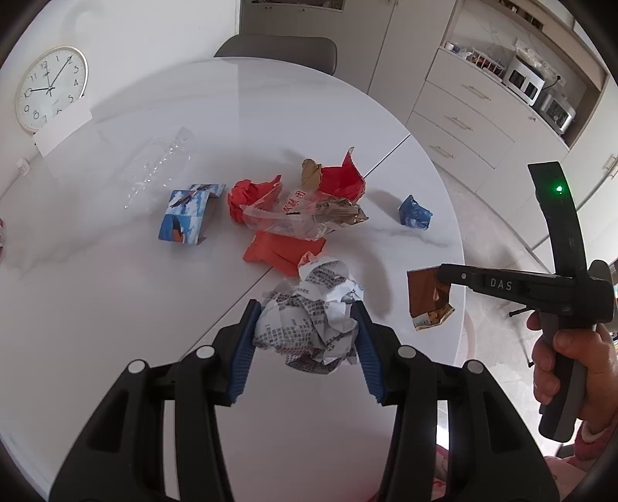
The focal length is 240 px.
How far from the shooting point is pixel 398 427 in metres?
0.047

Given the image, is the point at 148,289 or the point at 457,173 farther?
the point at 457,173

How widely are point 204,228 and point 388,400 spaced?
25.6cm

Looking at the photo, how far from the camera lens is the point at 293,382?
19.3cm

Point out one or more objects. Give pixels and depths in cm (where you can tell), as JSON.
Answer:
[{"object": "crumpled newspaper ball", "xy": [309, 321], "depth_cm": 10.5}, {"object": "white round table", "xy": [116, 290], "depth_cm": 20.5}, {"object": "blue bird-print carton", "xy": [185, 216], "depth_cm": 23.0}, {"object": "clear plastic bottle", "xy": [158, 166]}, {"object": "clock", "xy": [50, 89]}, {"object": "chair", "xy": [278, 50], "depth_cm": 63.9}]

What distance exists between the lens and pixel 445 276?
0.195 metres

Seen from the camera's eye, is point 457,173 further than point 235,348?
Yes

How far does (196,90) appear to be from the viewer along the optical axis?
448 millimetres

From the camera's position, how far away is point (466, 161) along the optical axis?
1.466 meters

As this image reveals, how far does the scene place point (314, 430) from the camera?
171 millimetres

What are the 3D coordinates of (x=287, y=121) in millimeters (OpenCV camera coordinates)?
(-32, -240, 393)

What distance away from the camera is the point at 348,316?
110 millimetres

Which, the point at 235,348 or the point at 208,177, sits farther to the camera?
the point at 208,177

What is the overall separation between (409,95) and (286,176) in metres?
1.749

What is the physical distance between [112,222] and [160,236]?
0.369 ft

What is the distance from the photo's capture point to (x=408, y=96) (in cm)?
141.8

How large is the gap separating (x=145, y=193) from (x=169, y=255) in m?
0.119

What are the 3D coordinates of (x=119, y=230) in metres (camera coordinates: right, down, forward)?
(-0.242, -0.028, 0.242)
